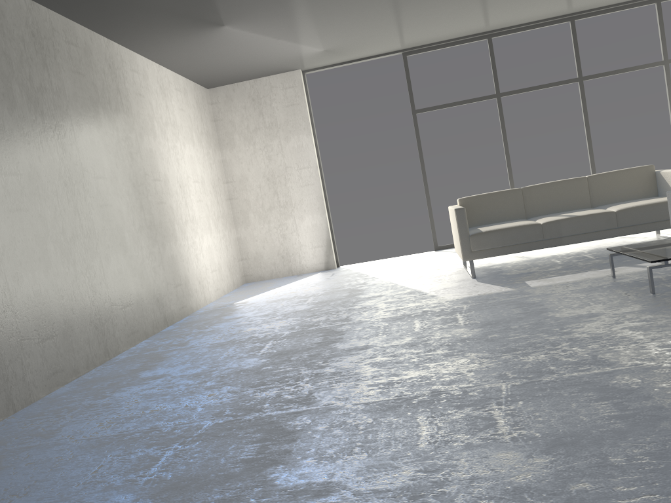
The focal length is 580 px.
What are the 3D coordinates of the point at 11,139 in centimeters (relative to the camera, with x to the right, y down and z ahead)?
(-193, -67, 346)

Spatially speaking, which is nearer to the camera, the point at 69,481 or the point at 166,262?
the point at 69,481

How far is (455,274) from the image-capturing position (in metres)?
5.18

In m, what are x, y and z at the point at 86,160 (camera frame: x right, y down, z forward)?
(-1.82, -0.67, 4.23)

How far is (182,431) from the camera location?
2.36 meters

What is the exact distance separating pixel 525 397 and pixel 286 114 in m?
5.73

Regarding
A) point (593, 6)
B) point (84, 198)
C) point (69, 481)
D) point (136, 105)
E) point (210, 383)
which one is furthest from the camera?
point (593, 6)

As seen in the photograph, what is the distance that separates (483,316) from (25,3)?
356 centimetres

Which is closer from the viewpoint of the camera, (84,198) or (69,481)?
(69,481)

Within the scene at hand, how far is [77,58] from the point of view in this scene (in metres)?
4.35

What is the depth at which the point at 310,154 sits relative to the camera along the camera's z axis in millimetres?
7213

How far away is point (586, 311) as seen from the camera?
3112mm

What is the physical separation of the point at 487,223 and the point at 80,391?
3.61m

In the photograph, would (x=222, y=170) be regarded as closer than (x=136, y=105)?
No

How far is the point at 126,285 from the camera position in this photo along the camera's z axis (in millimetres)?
4512

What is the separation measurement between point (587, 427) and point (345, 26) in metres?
4.86

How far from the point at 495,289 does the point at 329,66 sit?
13.6ft

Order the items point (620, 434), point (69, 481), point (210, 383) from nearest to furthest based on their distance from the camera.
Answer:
point (620, 434) < point (69, 481) < point (210, 383)

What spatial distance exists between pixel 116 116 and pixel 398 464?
4.05 meters

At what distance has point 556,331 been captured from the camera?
283 cm

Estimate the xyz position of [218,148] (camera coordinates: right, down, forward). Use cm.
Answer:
(-147, -130, 732)

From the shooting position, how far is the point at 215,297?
6346 millimetres

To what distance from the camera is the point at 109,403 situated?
298cm
